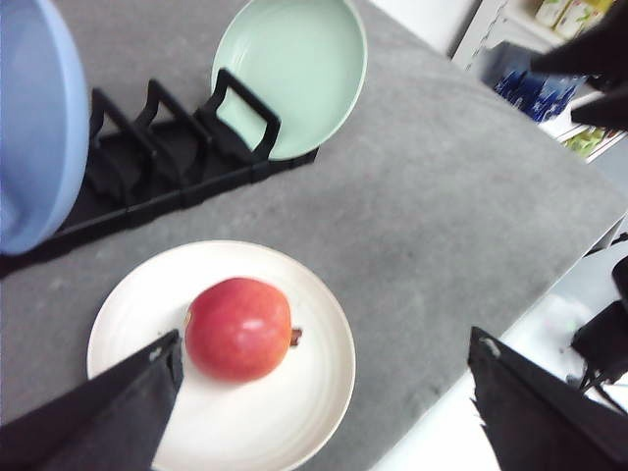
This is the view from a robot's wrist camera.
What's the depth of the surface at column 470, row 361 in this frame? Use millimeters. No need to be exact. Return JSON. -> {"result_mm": 125}
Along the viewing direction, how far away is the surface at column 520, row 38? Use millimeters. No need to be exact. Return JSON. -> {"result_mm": 1576}
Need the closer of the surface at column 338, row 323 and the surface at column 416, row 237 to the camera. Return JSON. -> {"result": "surface at column 338, row 323"}
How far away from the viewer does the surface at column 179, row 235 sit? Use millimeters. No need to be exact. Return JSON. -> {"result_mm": 438}
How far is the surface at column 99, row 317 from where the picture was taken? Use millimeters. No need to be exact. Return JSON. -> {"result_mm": 334}
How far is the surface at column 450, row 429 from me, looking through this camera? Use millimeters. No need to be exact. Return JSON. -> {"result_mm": 390}
